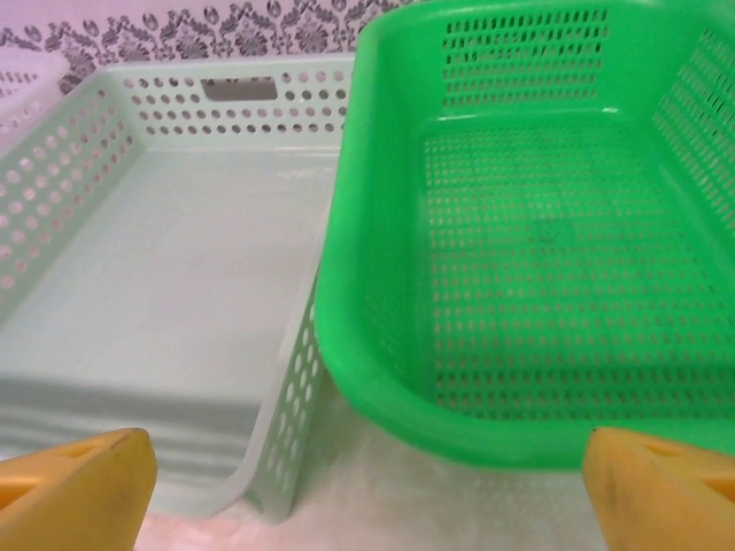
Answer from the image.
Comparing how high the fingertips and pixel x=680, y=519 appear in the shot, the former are higher.
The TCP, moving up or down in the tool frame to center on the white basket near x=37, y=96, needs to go 51 mm up.
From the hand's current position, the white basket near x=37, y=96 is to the left.
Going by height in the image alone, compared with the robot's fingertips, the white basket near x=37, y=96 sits higher.
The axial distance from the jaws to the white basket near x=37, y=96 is 288 mm.
